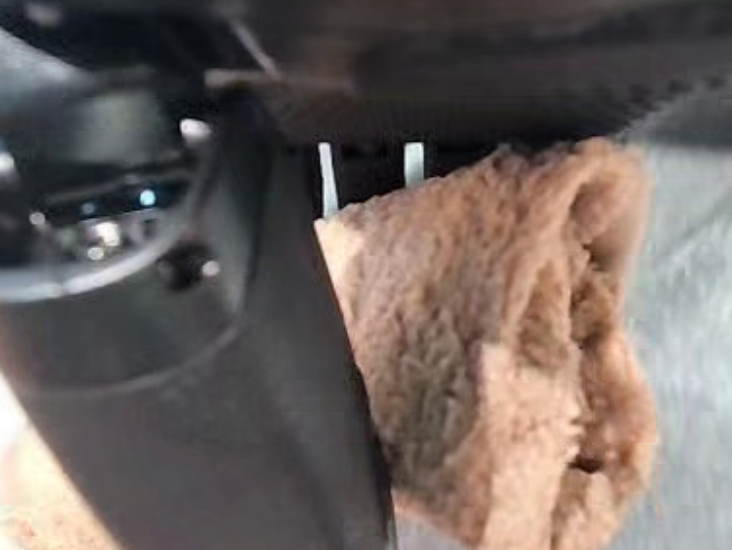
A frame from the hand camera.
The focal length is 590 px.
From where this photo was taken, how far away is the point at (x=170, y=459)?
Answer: 7 centimetres.
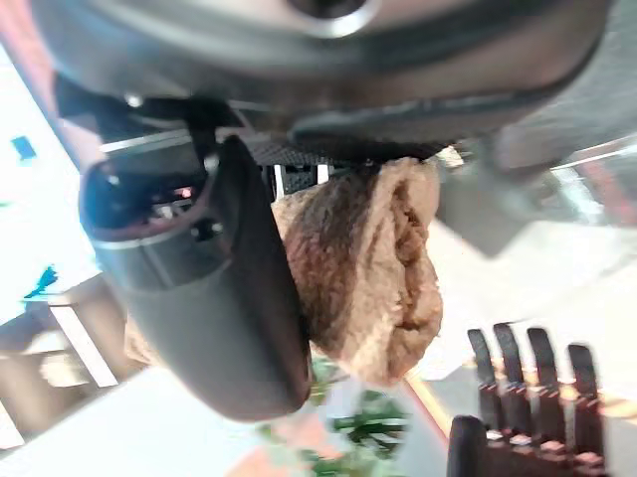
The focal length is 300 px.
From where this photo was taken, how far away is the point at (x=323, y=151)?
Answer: 7 centimetres.
